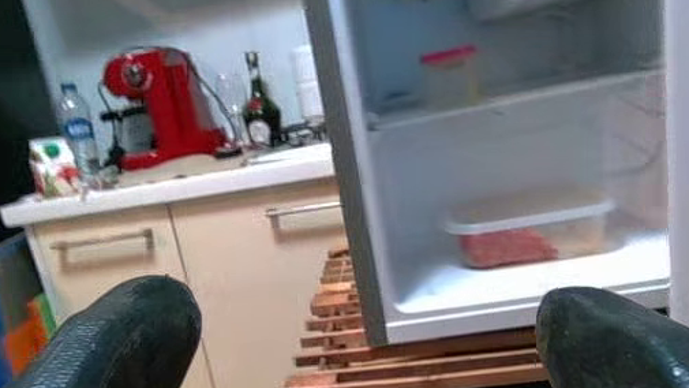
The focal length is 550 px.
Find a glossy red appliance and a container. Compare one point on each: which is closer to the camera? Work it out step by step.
Glossy red appliance: at (158, 78), depth ≈ 126.8 cm
Container: at (543, 223), depth ≈ 60.6 cm
Compare the depths: 60.6 < 126.8
Answer: container
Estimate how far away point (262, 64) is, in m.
1.391
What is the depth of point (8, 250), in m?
1.065
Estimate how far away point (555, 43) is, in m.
0.798
